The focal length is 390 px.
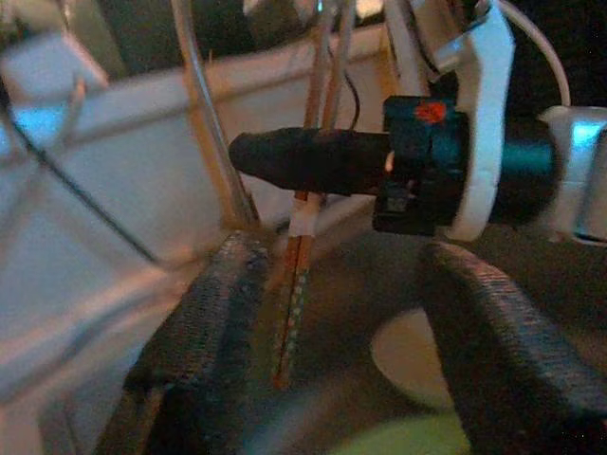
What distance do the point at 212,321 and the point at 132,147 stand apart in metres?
0.399

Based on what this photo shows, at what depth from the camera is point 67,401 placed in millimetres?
320

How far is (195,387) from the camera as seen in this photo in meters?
0.058

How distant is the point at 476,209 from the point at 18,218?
0.401 metres

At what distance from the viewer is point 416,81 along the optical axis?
0.498m

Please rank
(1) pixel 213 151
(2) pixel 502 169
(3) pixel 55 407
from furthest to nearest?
(1) pixel 213 151 → (3) pixel 55 407 → (2) pixel 502 169

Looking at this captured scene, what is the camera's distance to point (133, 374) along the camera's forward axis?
0.205 ft

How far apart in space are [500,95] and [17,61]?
371 mm

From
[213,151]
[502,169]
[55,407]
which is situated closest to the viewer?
[502,169]

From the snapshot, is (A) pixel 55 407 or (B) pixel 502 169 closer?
(B) pixel 502 169

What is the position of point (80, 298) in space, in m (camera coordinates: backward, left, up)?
(-0.416, 0.246, -0.073)

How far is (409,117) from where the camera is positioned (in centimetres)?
15.0

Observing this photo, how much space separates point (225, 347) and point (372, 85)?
0.562 meters

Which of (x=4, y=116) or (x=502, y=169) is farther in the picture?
(x=4, y=116)

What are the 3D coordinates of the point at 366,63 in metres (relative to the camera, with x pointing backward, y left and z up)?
(-0.548, -0.086, 0.240)

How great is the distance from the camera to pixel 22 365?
37.9 cm

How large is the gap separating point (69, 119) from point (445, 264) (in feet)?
1.230

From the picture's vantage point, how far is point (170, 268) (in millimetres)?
465

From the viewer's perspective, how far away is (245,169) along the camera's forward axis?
19.1 centimetres

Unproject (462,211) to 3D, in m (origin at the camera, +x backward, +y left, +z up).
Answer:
(-0.152, -0.061, 0.007)

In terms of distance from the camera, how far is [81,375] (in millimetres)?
344

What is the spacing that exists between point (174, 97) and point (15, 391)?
1.040ft

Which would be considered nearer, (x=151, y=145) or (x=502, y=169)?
(x=502, y=169)
